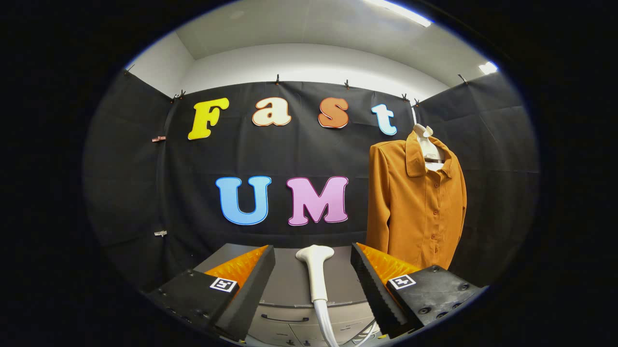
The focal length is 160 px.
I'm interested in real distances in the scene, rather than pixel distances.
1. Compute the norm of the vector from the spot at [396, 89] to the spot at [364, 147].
It comes to 30.5 inches.
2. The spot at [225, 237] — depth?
Around 29.1 inches.
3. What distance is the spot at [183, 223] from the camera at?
26.8 inches.
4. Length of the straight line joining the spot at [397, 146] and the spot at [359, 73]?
Roughly 41.2 inches.
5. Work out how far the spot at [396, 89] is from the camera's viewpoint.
39.2 inches, roughly.
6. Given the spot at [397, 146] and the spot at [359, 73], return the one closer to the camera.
The spot at [397, 146], it seems.
